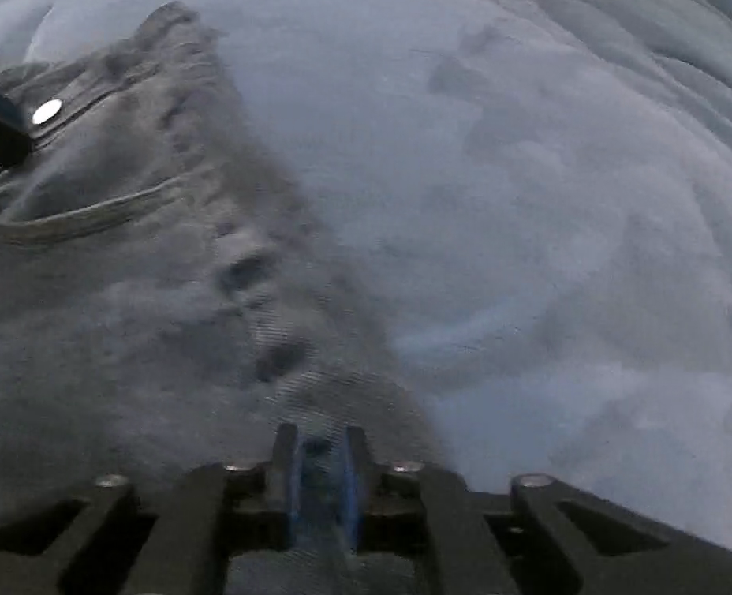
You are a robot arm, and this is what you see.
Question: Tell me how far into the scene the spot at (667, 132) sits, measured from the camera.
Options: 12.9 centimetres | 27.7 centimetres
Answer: 27.7 centimetres

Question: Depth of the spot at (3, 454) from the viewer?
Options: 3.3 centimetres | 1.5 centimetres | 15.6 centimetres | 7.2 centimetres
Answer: 15.6 centimetres

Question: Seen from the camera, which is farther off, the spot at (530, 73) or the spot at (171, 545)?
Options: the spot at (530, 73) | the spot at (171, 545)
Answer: the spot at (530, 73)

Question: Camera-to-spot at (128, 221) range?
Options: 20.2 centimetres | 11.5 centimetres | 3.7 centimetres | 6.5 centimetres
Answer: 20.2 centimetres

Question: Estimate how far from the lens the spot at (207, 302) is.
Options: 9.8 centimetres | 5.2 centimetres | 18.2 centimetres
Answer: 18.2 centimetres

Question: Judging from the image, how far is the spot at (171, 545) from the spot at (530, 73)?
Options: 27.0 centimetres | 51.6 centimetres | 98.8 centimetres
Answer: 27.0 centimetres

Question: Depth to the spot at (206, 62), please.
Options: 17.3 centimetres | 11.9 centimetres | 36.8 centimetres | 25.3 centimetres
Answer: 25.3 centimetres

